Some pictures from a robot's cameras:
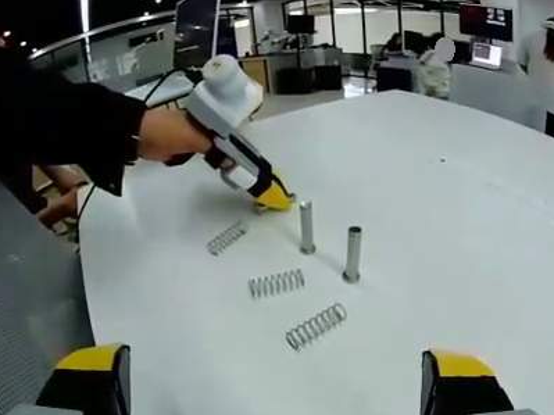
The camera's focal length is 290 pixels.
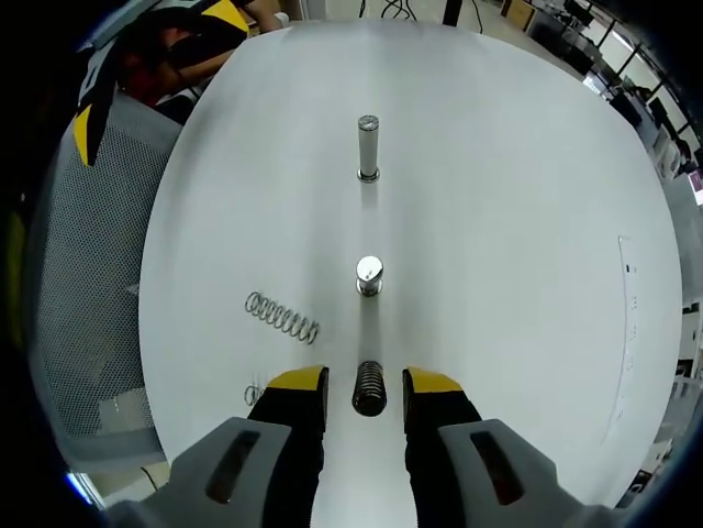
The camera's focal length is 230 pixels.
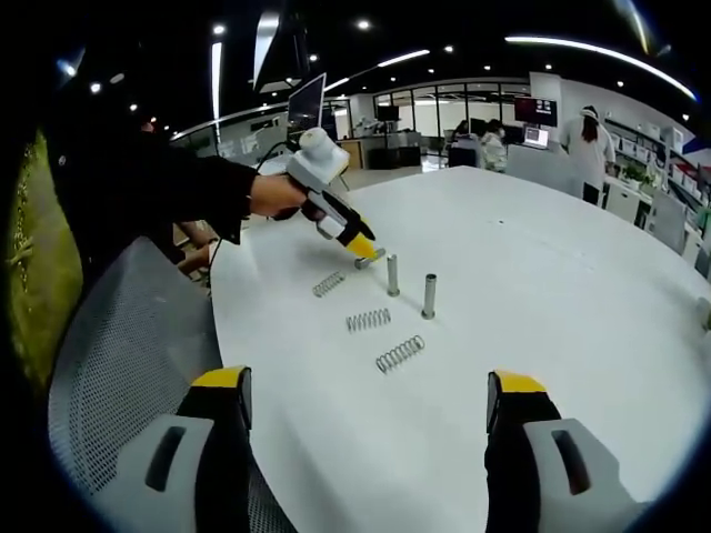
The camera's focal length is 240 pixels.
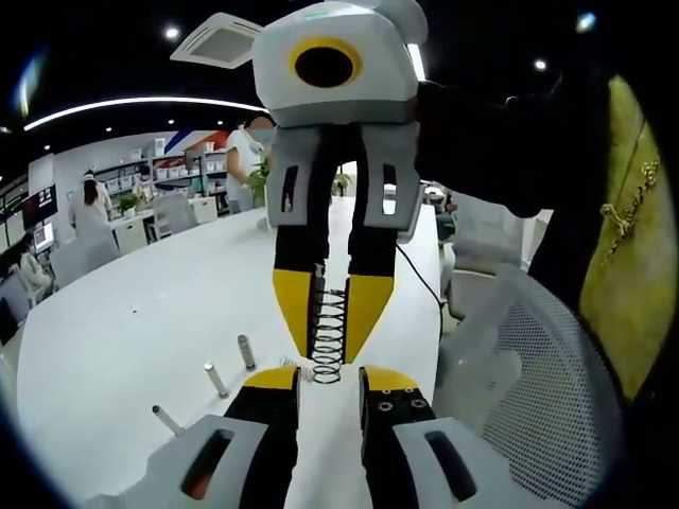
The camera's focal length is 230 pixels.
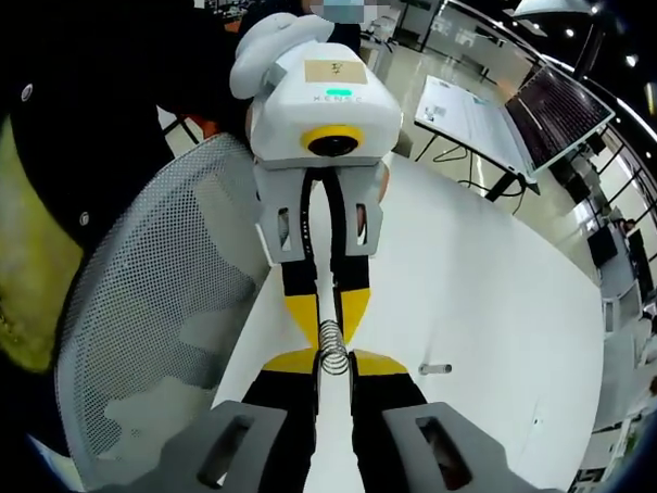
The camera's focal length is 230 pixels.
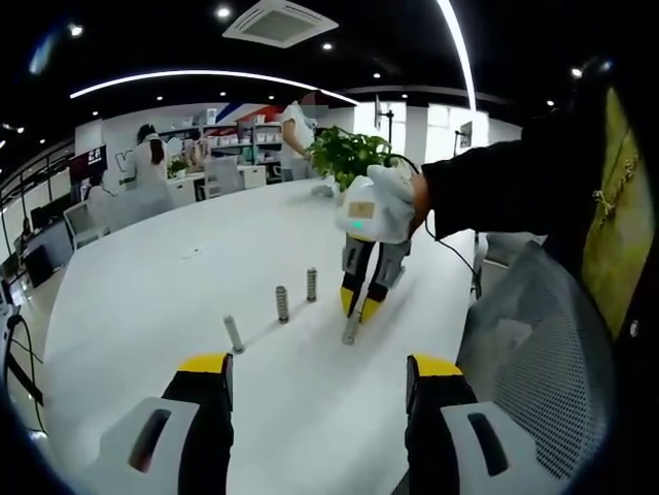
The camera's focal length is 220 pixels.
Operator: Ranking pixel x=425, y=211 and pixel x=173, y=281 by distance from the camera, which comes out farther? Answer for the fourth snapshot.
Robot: pixel x=425, y=211
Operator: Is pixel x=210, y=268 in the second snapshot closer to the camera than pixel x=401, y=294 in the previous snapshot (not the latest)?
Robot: yes
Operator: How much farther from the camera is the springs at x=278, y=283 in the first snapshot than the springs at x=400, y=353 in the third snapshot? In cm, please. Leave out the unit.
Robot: 4.3
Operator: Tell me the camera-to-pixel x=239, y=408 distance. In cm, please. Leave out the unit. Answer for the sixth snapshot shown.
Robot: 17.9
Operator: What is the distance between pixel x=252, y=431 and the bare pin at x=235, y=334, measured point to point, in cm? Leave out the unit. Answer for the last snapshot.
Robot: 11.8
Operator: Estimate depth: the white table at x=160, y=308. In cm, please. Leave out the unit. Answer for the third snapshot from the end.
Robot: 38.6
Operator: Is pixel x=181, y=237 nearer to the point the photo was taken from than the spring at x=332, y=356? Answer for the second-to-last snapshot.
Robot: no
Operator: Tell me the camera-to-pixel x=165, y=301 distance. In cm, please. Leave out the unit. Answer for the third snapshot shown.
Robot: 24.8
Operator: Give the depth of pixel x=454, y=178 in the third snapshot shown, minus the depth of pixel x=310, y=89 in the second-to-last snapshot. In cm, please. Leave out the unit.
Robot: 77.4
